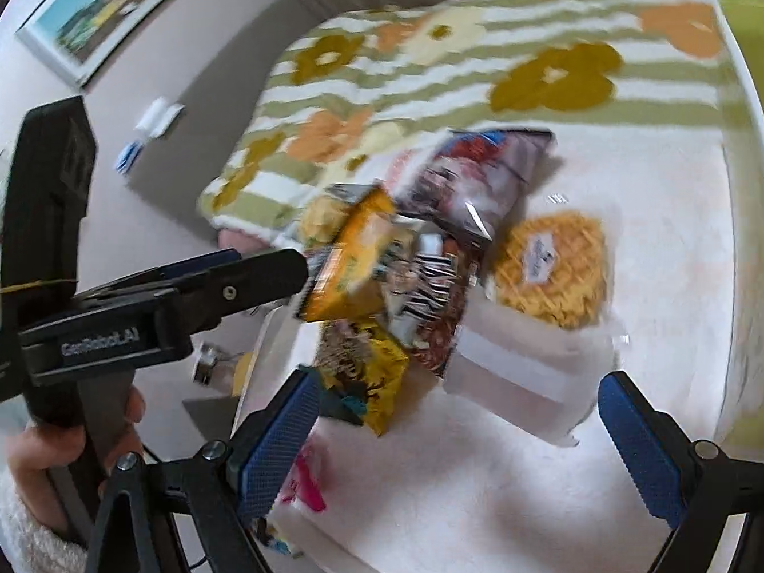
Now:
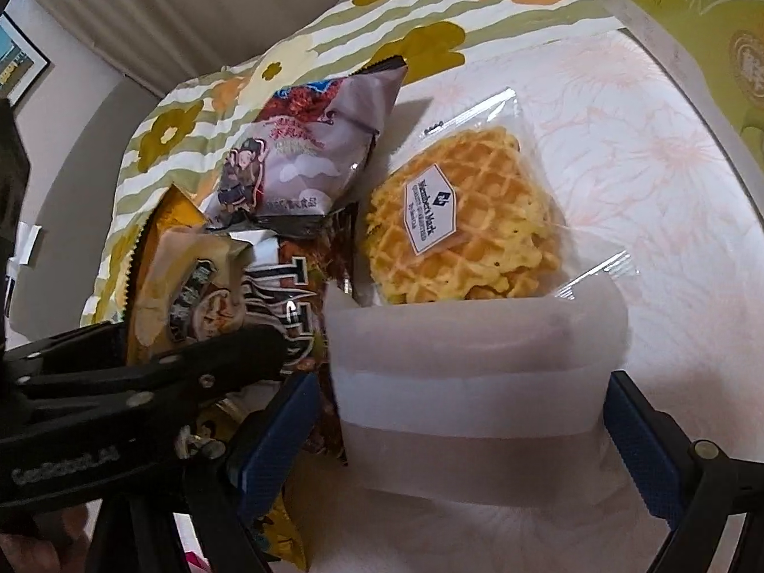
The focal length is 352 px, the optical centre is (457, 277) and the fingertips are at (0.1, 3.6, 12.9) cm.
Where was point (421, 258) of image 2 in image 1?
[524, 286]
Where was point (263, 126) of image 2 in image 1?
[454, 163]
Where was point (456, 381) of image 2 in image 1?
[516, 360]
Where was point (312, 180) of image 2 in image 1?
[483, 213]
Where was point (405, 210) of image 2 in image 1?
[525, 253]
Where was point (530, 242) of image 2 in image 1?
[581, 300]
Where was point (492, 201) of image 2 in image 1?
[571, 270]
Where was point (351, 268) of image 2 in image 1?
[480, 268]
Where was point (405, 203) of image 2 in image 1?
[526, 249]
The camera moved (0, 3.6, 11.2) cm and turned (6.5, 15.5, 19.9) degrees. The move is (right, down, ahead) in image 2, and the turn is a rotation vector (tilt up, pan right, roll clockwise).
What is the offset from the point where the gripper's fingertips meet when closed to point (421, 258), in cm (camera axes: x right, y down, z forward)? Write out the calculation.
Same point in image 1: (524, 286)
Lens distortion: small
Corrected for the turn = (524, 286) rotated by (-6.5, -15.5, -19.9) degrees = (436, 318)
Shift in y = 318 − 258 = 60 px
Pixels from centre = 318 − 277 = 41 px
Depth = (focal length × move down − pixels from centre × move ahead) ÷ shift = (352 × 3.6 − 41 × 11.2) ÷ 60 = (1267.2 − 459.2) ÷ 60 = 808 ÷ 60 = 13.5 cm
Right of the camera = (x − centre x) × depth ÷ focal length = (421 − 457) × 13.5 ÷ 352 = -1.4 cm
Down from the camera = (y − centre y) × depth ÷ focal length = (258 − 277) × 13.5 ÷ 352 = -0.7 cm
From the fingertips = (right, down, depth) − fingertips = (-1.4, -0.7, 13.5) − (0.1, 3.6, 12.9) = (-1.5, -4.3, 0.6) cm
Would the fingertips close on that exact spot? no
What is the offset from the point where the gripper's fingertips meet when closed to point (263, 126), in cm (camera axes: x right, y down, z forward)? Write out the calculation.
Same point in image 1: (454, 163)
Lens distortion: too large to triangulate
Depth by eye ≈ 14.8 cm
Right of the camera ≈ -9.9 cm
Down from the camera ≈ -7.8 cm
From the fingertips = (right, down, depth) − fingertips = (-9.9, -7.8, 14.8) − (0.1, 3.6, 12.9) = (-10.0, -11.4, 1.9) cm
Would the fingertips close on that exact spot? no
